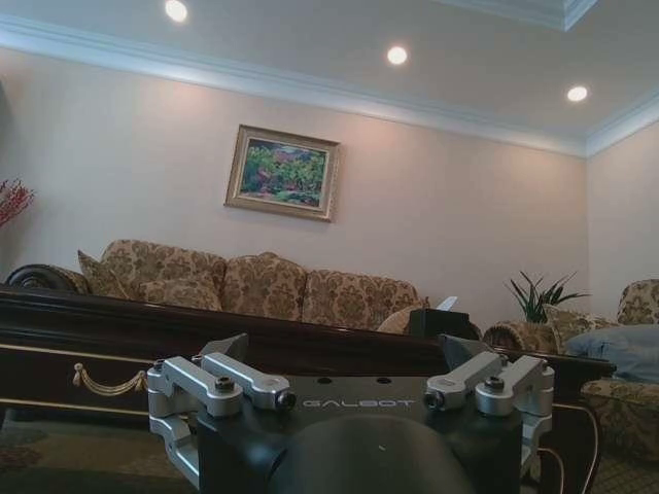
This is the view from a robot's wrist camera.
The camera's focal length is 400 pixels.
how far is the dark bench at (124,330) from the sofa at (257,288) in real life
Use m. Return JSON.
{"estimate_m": 1.90}
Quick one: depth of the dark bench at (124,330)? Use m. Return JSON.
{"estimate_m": 0.75}
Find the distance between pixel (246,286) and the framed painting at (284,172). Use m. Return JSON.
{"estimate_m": 1.02}
